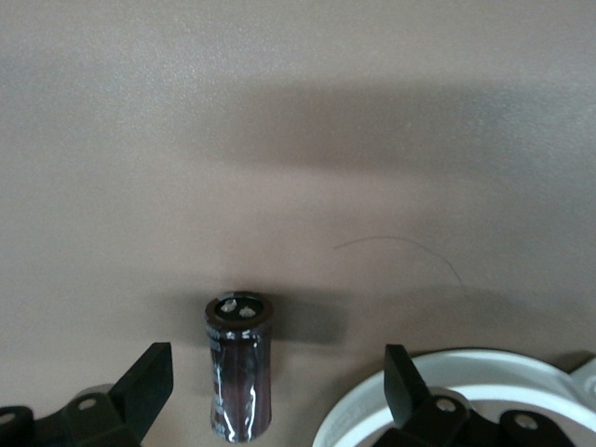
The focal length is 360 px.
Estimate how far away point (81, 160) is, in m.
0.15
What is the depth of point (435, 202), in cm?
15.4
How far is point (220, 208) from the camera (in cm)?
15.7
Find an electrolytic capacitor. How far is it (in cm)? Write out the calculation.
Location: (238, 365)
Opposite edges: (212, 367), (270, 367)
Apparent size = 270 - 212 = 58 px
Actual size ≈ 2.5 cm
Distance = focal length · actual size / apparent size = 360 · 2.5 / 58 = 15.5 cm
